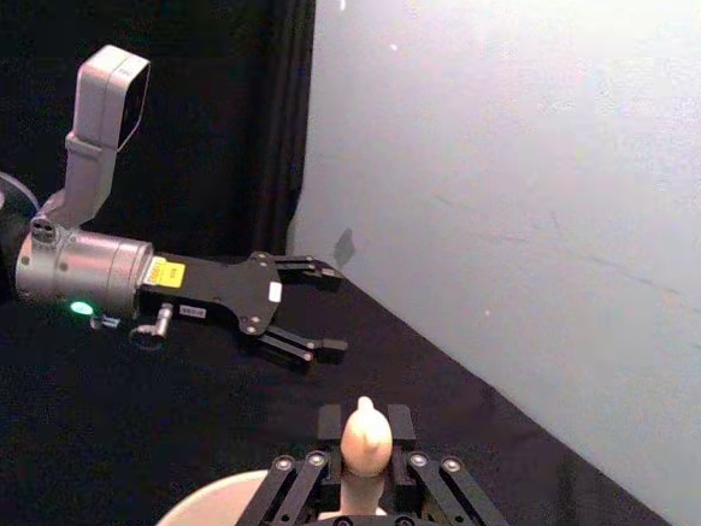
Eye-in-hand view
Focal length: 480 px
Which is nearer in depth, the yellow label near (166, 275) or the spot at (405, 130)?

yellow label near (166, 275)

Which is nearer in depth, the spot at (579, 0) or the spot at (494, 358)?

spot at (579, 0)

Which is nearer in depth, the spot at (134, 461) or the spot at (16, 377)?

spot at (134, 461)

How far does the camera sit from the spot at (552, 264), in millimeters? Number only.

478

